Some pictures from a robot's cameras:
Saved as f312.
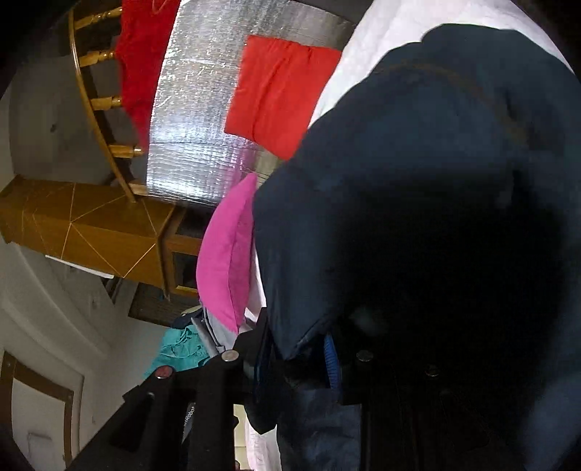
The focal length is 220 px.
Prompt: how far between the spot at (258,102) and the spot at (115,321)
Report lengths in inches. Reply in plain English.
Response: ~163.9 in

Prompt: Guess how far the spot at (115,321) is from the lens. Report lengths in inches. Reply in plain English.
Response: Maybe 113.5 in.

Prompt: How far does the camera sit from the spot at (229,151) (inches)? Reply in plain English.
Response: Its depth is about 32.1 in.

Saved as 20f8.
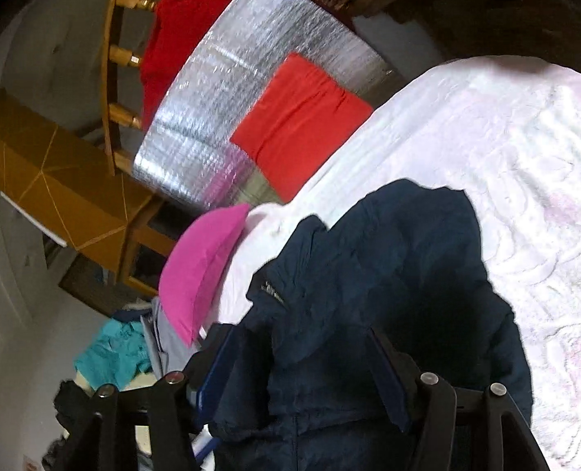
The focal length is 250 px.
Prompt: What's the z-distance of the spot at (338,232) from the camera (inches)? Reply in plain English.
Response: Maybe 12.9 in.

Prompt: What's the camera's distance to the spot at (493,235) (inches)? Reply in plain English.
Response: Somewhere near 6.8 in.

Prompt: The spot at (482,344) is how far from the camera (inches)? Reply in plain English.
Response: I'd say 4.5 in.

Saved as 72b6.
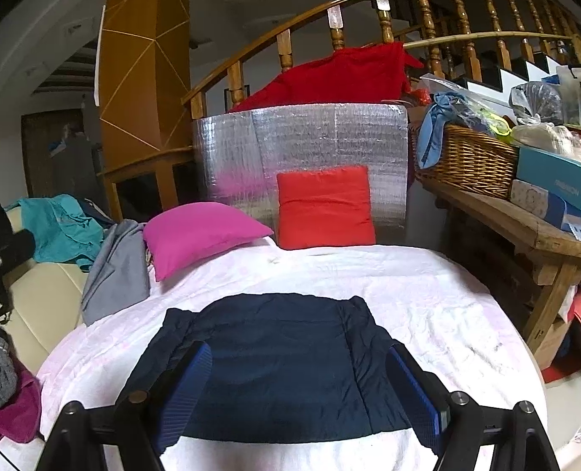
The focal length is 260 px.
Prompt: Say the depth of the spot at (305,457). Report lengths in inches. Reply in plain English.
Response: The camera is 10.1 in from the spot at (305,457).

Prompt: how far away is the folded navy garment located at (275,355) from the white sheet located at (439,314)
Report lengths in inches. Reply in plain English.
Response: That's roughly 15.6 in.

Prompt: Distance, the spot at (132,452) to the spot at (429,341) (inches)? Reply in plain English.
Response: The distance is about 21.4 in.

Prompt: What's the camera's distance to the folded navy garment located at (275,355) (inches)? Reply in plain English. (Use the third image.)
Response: Close to 15.0 in.

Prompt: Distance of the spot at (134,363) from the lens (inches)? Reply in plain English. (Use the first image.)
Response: Approximately 100.7 in.

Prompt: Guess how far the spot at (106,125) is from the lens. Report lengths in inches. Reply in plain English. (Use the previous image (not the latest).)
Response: The depth is 32.7 in.

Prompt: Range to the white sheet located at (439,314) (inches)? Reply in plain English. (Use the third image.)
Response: The camera is 20.2 in from the white sheet located at (439,314).

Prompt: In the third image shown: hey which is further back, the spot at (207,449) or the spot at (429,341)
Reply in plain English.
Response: My answer is the spot at (429,341).

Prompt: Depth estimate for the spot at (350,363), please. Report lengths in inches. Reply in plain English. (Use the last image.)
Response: The spot at (350,363) sits about 14.4 in away.

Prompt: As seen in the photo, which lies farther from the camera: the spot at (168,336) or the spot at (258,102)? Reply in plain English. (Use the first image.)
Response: Probably the spot at (168,336).

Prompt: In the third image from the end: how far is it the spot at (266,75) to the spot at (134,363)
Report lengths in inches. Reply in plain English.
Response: It's about 154.6 in.

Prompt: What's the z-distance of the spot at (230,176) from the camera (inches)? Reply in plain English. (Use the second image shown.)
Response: Roughly 38.7 in from the viewpoint.

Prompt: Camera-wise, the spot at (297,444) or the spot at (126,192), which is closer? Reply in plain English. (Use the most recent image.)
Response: That's the spot at (297,444).

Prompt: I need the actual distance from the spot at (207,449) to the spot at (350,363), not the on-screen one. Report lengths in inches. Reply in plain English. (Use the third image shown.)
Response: Close to 10.4 in.

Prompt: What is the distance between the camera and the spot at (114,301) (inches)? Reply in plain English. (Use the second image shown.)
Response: 130.3 in or so.

